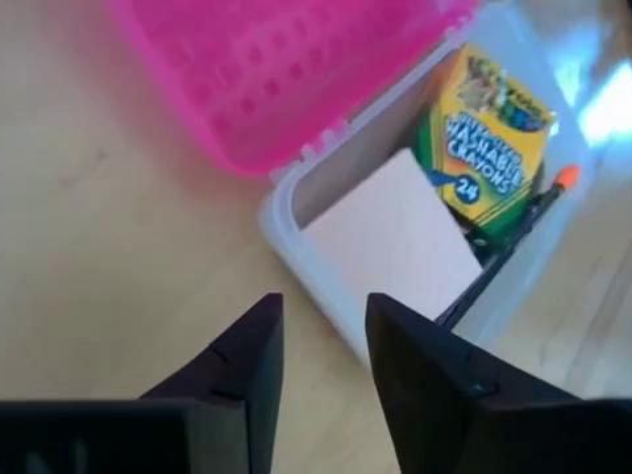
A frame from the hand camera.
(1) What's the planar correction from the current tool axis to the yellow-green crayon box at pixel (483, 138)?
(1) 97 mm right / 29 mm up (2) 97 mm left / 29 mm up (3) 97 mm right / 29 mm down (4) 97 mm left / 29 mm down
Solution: (1) 97 mm right / 29 mm up
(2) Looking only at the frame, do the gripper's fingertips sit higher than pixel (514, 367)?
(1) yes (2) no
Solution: (1) yes
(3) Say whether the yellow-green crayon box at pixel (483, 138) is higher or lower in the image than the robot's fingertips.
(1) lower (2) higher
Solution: (2) higher
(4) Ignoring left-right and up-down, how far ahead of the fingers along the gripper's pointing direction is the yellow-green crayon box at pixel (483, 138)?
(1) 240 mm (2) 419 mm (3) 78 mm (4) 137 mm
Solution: (4) 137 mm
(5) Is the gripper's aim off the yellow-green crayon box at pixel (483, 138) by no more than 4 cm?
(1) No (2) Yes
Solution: (1) No
